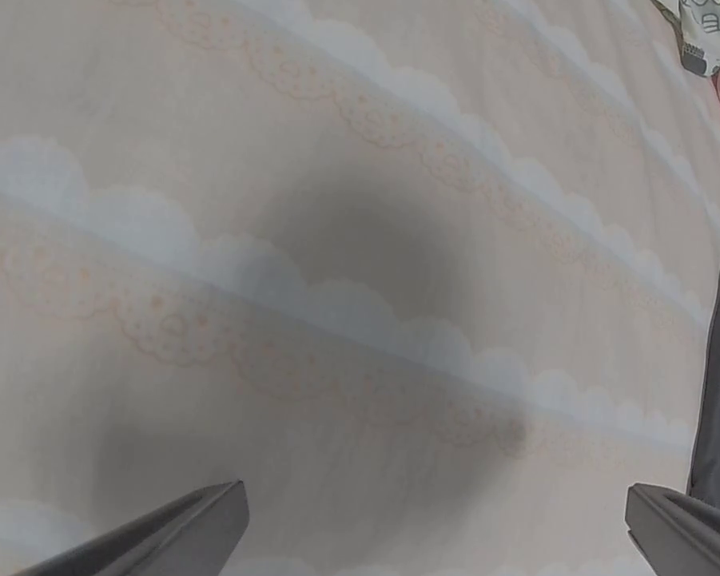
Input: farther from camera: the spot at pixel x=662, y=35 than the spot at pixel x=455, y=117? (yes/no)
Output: yes
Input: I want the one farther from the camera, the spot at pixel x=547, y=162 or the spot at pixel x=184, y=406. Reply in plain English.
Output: Farther: the spot at pixel x=547, y=162
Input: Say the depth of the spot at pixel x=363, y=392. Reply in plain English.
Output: 11.4 centimeters.
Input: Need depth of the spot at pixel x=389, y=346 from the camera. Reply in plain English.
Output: Maybe 11.8 centimeters.
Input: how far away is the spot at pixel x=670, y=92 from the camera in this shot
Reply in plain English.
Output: Around 20.1 centimeters.
